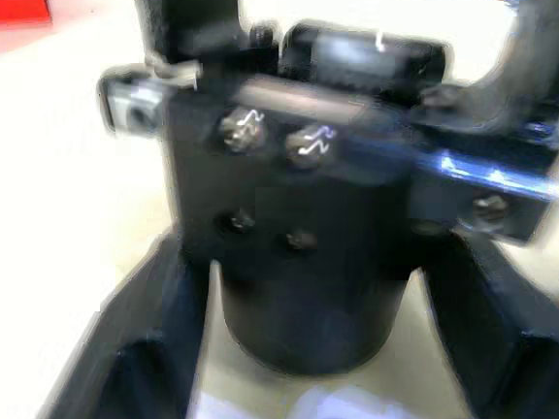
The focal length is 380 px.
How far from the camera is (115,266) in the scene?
11.7cm

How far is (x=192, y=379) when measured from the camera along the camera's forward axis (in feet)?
0.226

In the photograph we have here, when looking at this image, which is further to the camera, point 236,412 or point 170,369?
point 236,412

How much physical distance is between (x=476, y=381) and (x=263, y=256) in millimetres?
42

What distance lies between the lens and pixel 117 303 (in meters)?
0.064

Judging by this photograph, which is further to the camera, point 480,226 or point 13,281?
point 13,281

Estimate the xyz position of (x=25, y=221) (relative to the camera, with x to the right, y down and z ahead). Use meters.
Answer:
(-0.086, 0.004, 0.130)

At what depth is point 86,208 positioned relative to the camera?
5.41 inches

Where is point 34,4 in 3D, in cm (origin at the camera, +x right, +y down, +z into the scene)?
(-19.5, -16.4, 30.1)

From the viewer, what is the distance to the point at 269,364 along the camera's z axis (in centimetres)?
9.2

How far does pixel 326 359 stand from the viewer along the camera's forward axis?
82 millimetres

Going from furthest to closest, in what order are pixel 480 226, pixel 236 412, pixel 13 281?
pixel 13 281 > pixel 236 412 > pixel 480 226

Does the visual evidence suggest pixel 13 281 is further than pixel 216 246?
Yes

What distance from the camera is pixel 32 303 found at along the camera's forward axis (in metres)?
0.106

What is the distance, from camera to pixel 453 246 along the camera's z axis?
0.072 m

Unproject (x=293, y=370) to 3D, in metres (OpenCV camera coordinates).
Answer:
(0.003, 0.038, 0.090)

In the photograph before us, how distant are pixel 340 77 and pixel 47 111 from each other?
0.185 meters

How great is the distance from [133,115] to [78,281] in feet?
0.227

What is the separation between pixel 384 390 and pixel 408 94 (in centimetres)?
6.9

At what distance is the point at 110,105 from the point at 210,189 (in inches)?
0.96

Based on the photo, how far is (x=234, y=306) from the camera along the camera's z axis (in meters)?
0.082

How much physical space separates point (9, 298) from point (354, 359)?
9.5 cm

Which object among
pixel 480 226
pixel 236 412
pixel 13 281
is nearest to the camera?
pixel 480 226
